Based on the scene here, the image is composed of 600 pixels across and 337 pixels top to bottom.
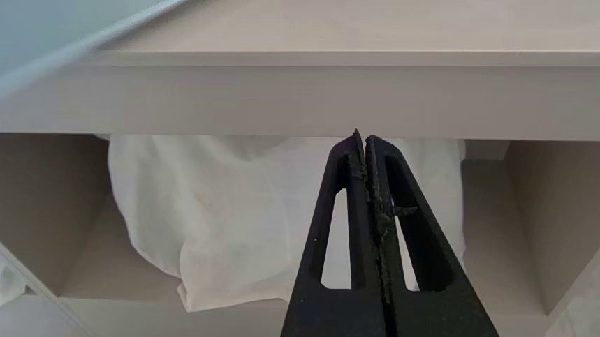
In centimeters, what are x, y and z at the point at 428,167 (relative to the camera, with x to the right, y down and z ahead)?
(17.3, -0.2, 60.3)

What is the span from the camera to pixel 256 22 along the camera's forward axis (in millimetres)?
397

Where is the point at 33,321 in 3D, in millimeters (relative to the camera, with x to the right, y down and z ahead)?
(-493, 285, 871)

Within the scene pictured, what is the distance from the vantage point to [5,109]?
0.447 meters

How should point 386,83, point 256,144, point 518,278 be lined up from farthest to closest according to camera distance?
1. point 518,278
2. point 256,144
3. point 386,83

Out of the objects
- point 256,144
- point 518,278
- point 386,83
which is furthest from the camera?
point 518,278

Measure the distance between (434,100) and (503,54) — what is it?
0.219 feet

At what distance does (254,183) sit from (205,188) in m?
0.075

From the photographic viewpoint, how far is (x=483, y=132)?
1.353ft

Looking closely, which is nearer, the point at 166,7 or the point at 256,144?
the point at 166,7

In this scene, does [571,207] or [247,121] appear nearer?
[247,121]

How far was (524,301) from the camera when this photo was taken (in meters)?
0.708

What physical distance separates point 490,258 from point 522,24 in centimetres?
50.1

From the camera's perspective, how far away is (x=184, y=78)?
39.3cm

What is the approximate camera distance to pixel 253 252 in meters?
0.719

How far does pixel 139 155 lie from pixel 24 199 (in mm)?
220

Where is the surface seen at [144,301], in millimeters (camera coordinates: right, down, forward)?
(-256, 220, 768)

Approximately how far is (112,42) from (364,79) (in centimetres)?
21.2

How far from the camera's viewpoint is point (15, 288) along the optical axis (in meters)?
0.789

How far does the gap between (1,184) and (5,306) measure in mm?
290

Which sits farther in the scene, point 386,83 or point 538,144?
point 538,144

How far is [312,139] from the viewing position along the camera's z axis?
0.582 meters

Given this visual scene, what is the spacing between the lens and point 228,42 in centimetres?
37.9
